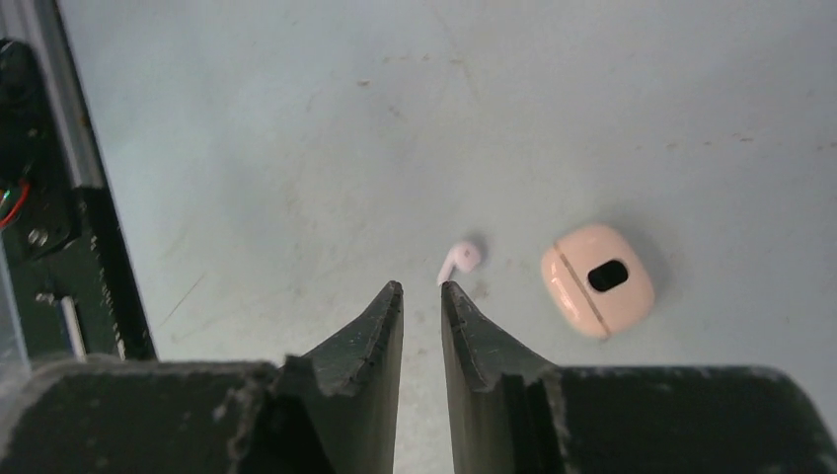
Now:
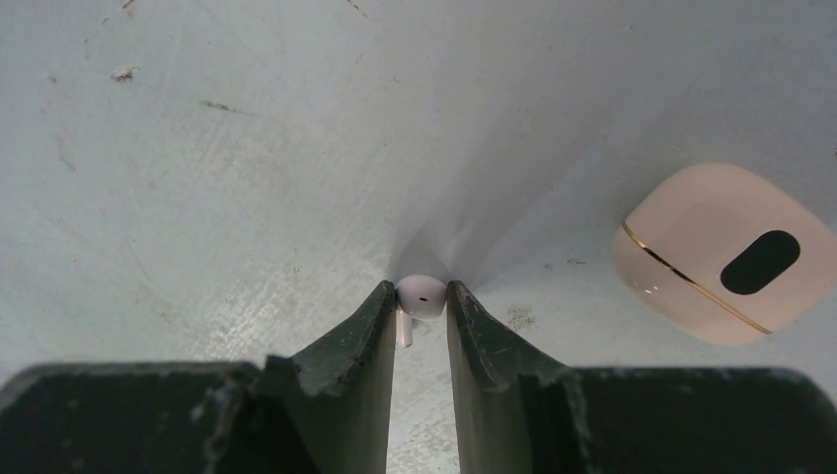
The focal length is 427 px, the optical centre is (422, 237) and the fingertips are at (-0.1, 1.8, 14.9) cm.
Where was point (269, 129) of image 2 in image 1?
[410, 131]
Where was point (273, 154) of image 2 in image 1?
[404, 142]
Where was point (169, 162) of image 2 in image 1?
[354, 125]
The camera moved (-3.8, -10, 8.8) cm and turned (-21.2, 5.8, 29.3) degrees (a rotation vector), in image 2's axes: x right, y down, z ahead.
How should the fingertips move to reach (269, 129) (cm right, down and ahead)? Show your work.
Same point in image 1: (410, 131)
Lens distortion: small
Corrected for the turn = (410, 131) rotated by (21.2, -5.8, -29.3) degrees = (257, -22)
Shift in y = -22 - 129 = -151 px
Pixels from centre = -22 - 237 = -259 px
Depth = (focal length * move down - pixels from centre * move ahead) / shift = (427 * (-10) - (-259) * 8.8) / (-151) = (-4270 - (-2279.2)) / (-151) = -1990.8 / (-151) = 13.2 cm
Right of the camera = (x - centre x) * depth / focal length = (269 - 422) * 13.2 / 427 = -4.7 cm
Down from the camera = (y - centre y) * depth / focal length = (129 - 237) * 13.2 / 427 = -3.3 cm
From the fingertips = (right, down, depth) - fingertips = (-4.7, -3.3, 13.2) - (-0.1, 1.8, 14.9) = (-4.6, -5.1, -1.7) cm
Between the fingers? no
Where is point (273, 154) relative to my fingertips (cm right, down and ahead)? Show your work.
Same point in image 1: (404, 142)
Lens distortion: small
Corrected for the turn = (404, 142) rotated by (21.2, -5.8, -29.3) degrees = (258, -5)
Shift in y = -5 - 154 = -159 px
Pixels from centre = -5 - 237 = -242 px
Depth = (focal length * move down - pixels from centre * move ahead) / shift = (427 * (-10) - (-242) * 8.8) / (-159) = (-4270 - (-2129.6)) / (-159) = -2140.4 / (-159) = 13.5 cm
Right of the camera = (x - centre x) * depth / focal length = (273 - 422) * 13.5 / 427 = -4.7 cm
Down from the camera = (y - centre y) * depth / focal length = (154 - 237) * 13.5 / 427 = -2.6 cm
From the fingertips = (right, down, depth) - fingertips = (-4.7, -2.6, 13.5) - (-0.1, 1.8, 14.9) = (-4.6, -4.4, -1.4) cm
Between the fingers? no
